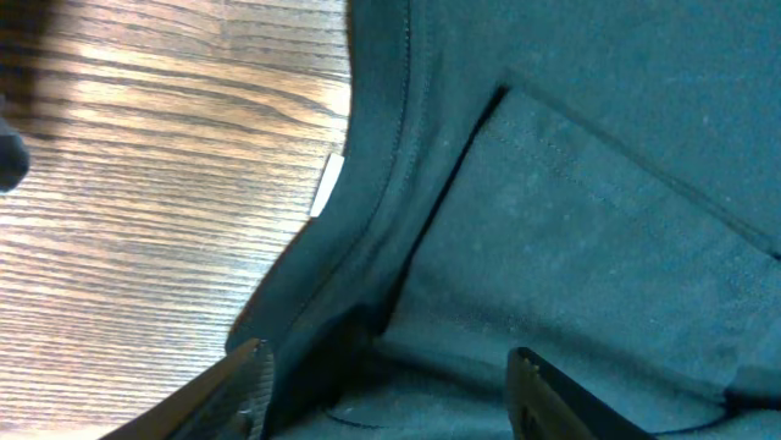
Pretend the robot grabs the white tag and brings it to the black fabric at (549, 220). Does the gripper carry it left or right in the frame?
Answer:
Right
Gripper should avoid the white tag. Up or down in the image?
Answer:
Down
